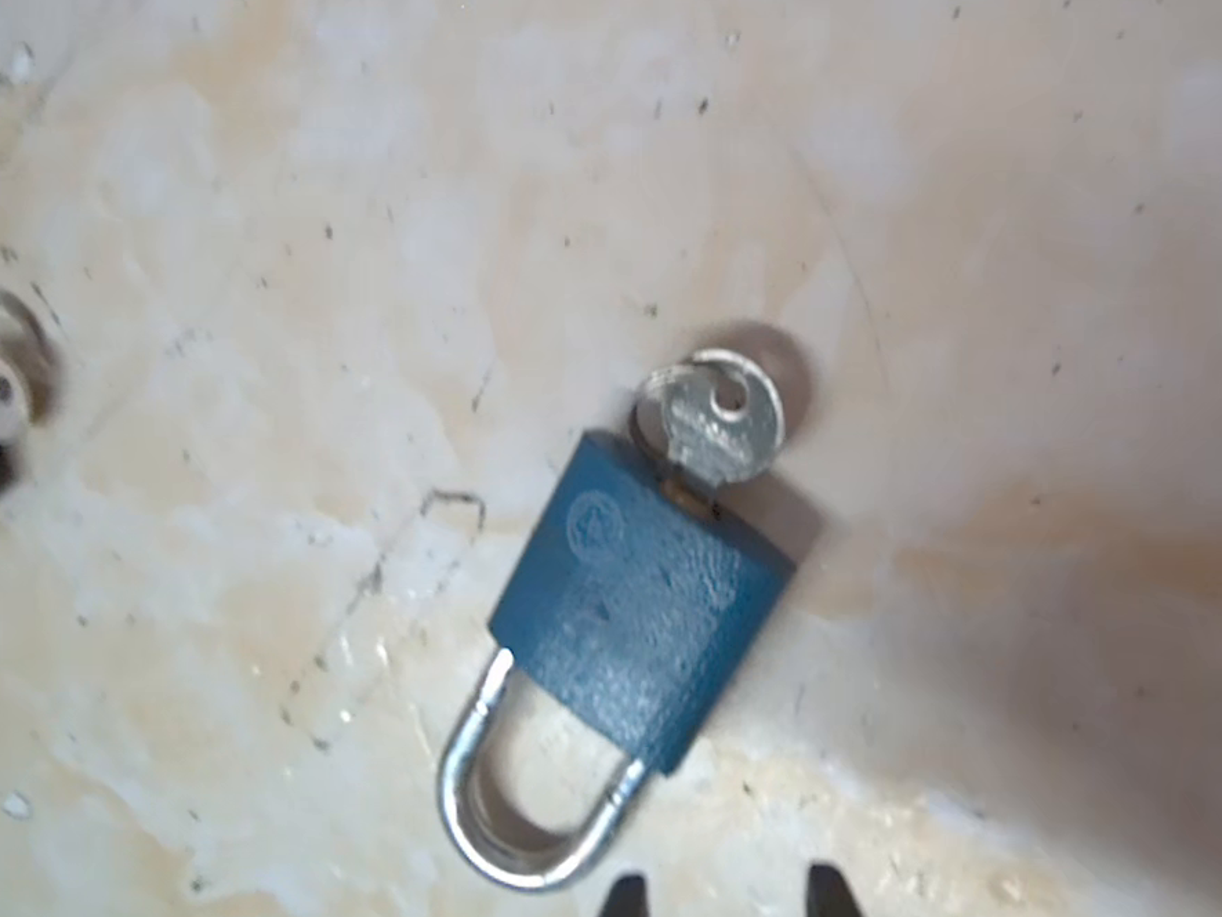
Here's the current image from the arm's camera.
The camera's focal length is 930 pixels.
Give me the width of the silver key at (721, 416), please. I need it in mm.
22 mm.
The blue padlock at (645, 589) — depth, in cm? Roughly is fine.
13 cm.
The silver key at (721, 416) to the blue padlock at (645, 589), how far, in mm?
26 mm.
